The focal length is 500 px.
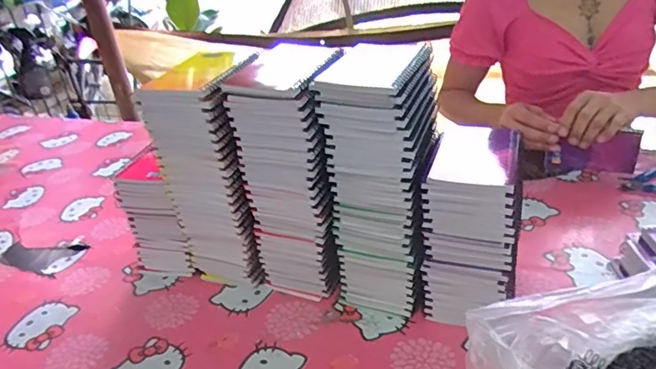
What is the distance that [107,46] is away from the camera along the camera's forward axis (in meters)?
1.547

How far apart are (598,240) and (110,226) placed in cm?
74.6

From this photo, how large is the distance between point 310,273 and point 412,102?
0.249m

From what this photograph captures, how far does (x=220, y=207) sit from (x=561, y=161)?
22.97 inches

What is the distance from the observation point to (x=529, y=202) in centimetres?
76.2

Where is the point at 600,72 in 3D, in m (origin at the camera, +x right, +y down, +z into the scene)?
(0.502, -0.205, 0.919)

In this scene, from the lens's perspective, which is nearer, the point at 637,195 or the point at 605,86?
the point at 637,195

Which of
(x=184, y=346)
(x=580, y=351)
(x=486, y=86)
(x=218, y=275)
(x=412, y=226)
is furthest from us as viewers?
(x=486, y=86)

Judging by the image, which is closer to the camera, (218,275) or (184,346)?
(184,346)

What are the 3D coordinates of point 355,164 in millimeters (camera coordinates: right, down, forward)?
(28, -21, 517)

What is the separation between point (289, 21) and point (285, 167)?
1205 millimetres

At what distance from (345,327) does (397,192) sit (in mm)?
184

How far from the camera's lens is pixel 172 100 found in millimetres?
507

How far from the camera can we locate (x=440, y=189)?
1.641 feet

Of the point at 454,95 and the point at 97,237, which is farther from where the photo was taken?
the point at 454,95

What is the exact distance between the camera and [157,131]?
0.543 metres

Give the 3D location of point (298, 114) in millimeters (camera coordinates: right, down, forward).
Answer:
(-29, -68, 486)

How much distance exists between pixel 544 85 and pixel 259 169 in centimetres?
66.9

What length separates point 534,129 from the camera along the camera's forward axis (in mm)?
836

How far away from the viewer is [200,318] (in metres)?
0.626

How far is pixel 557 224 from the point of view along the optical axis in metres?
0.716

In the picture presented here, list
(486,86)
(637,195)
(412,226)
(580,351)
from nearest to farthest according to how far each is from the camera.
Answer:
(580,351)
(412,226)
(637,195)
(486,86)

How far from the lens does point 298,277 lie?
62.1cm
